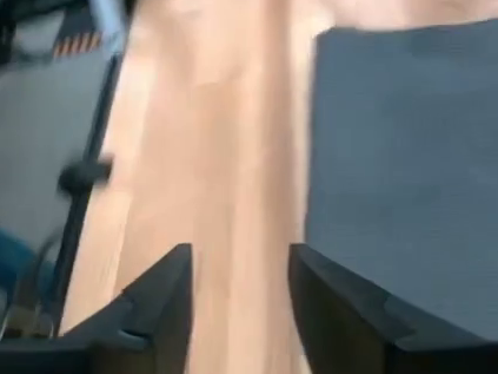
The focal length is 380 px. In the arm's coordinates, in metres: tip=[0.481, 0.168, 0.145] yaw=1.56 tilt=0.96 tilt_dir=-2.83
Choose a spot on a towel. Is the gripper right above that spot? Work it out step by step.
Towel: pixel (452, 155)
Spot straight below the gripper: (323, 339)
Gap right in the image ≈ 0.097 m
Gap up in the image ≈ 0.104 m
Image right, in the arm's axes = (cos(yaw), sin(yaw)) = (cos(1.56), sin(1.56)) = (0.011, 1.000)
Image up, in the arm's axes = (-sin(yaw), cos(yaw)) = (-1.000, 0.011)
Move = gap right × image right + gap up × image up = 0.097 × (0.011, 1.000) + 0.104 × (-1.000, 0.011) = (-0.103, 0.098) m
Goal = tip + move = (0.481, 0.168) + (-0.103, 0.098) = (0.378, 0.266) m
Length of the move = √((-0.103)² + 0.098²) = 0.142 m
Lined up (within 0.02 m)? 0.142 ≥ 0.02, so no
